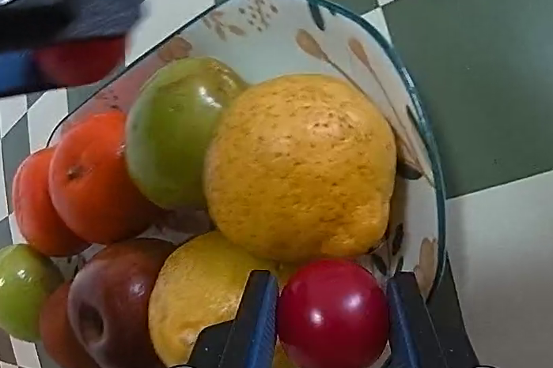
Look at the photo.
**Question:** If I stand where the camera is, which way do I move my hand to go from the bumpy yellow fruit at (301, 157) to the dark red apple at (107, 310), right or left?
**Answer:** Left.

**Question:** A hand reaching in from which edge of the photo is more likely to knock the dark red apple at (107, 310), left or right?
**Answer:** Left.

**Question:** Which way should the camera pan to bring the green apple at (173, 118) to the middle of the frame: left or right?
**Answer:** Left.

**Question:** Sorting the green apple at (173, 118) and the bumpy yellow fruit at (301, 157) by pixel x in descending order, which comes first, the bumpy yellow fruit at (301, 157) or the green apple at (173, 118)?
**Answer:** The bumpy yellow fruit.

